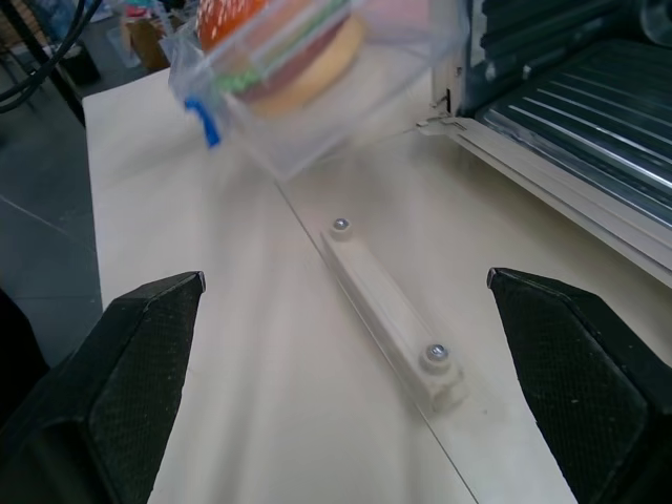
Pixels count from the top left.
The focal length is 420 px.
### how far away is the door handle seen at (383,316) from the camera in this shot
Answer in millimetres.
227 millimetres.

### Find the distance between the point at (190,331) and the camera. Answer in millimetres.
95 millimetres.

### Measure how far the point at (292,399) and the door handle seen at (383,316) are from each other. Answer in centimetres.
6.6 centimetres.

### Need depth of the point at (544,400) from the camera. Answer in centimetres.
7.9 centimetres.

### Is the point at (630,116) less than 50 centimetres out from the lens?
Yes.

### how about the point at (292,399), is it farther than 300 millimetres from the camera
No.

